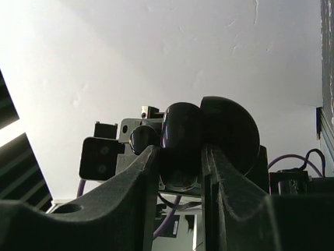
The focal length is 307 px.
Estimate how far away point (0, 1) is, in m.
0.841
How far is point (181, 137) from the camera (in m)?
0.140
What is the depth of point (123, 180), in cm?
9.7
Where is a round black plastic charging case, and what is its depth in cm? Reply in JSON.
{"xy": [213, 124], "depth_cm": 15.5}
